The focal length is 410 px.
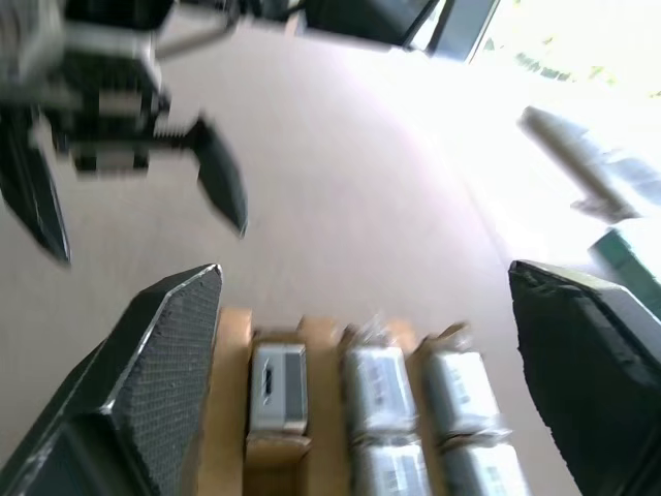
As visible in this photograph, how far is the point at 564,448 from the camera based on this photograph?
7.6cm

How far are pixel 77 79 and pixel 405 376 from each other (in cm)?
20.2

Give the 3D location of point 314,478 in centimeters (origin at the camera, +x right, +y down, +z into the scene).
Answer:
(-0.5, 9.5, 16.5)

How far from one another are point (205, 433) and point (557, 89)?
2.587 feet

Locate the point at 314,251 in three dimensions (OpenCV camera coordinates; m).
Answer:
(-0.009, 0.004, 0.305)

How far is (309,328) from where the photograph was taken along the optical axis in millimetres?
214

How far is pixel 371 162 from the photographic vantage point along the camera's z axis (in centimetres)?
41.0

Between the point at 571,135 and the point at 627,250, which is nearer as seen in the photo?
the point at 627,250

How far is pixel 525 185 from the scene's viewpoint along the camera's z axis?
1.474 ft

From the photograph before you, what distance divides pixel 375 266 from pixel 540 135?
34.5 centimetres

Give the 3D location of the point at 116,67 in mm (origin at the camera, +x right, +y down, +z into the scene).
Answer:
(-91, -78, 176)

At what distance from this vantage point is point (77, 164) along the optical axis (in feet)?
0.659

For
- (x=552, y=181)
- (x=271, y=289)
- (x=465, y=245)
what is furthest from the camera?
(x=552, y=181)

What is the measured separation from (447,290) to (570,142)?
1.076 feet

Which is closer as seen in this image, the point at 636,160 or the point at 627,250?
the point at 627,250

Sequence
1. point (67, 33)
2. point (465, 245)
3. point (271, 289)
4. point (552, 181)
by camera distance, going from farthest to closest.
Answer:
point (552, 181), point (465, 245), point (271, 289), point (67, 33)

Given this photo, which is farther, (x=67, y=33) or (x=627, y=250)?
(x=627, y=250)

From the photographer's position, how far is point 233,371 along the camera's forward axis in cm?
19.4

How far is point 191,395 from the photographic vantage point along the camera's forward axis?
0.081 metres

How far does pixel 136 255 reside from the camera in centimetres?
26.2

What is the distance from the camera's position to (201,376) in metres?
0.088

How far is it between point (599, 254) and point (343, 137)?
0.842 feet

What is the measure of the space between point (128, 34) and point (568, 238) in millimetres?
398
